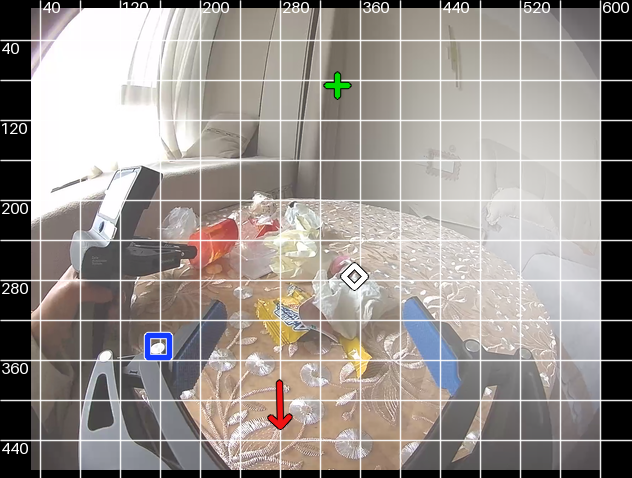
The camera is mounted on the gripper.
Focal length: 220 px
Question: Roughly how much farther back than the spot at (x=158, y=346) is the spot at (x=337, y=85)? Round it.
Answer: Something like 96 centimetres.

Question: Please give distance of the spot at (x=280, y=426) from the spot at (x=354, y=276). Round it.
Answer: Roughly 16 centimetres.

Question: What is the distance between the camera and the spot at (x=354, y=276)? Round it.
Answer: Its depth is about 23 centimetres.

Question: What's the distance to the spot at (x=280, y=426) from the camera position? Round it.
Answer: About 11 centimetres from the camera.

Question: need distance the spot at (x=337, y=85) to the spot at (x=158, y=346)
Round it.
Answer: approx 136 centimetres

